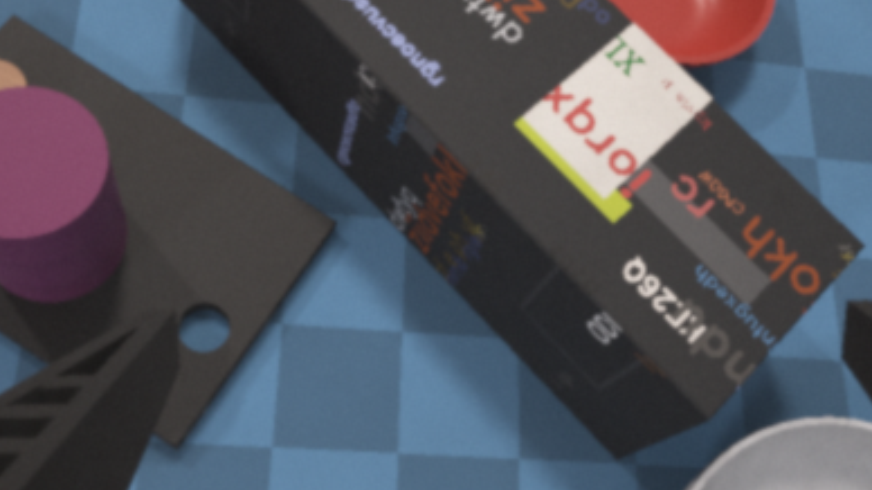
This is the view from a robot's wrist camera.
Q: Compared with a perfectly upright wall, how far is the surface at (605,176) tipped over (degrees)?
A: 90
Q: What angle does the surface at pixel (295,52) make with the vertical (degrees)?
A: 0
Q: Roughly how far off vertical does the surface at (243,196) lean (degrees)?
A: 90
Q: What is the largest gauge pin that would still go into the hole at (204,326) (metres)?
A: 0.015
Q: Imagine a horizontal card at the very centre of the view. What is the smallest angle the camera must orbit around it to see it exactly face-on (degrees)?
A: 22
